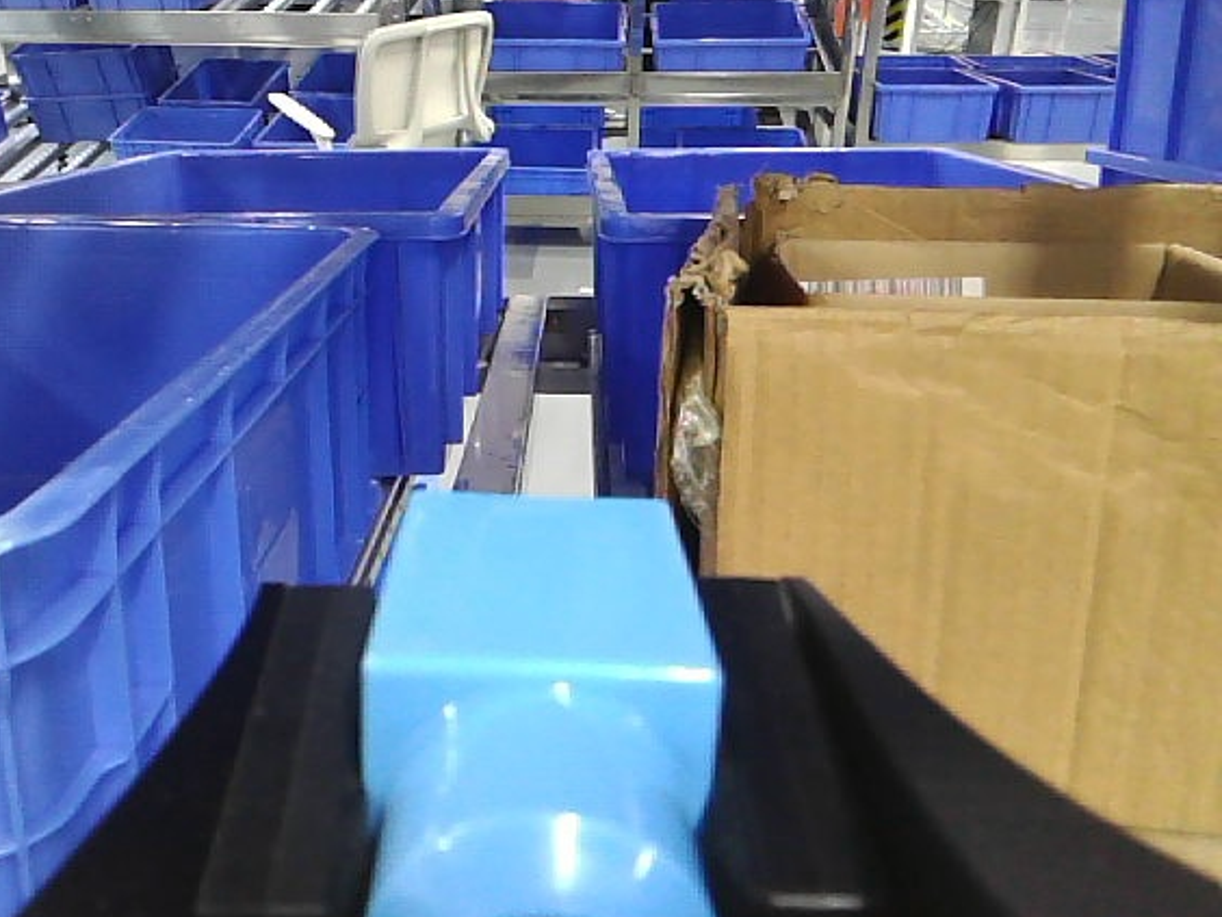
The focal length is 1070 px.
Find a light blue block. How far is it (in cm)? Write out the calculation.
Position in the image: (540, 705)
Edges: (362, 708), (718, 708)
Size in the image = 718 − 362 = 356 px
Real size ≈ 2.9 cm
Depth = focal length × real size / size in the image = 1070 × 2.9 / 356 = 8.7 cm
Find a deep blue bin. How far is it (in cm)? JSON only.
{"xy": [131, 380], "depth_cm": 61.9}
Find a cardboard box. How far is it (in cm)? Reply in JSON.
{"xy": [989, 473], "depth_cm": 30.3}
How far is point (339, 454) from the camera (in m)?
0.525
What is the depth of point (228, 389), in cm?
33.6
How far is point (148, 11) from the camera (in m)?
2.586
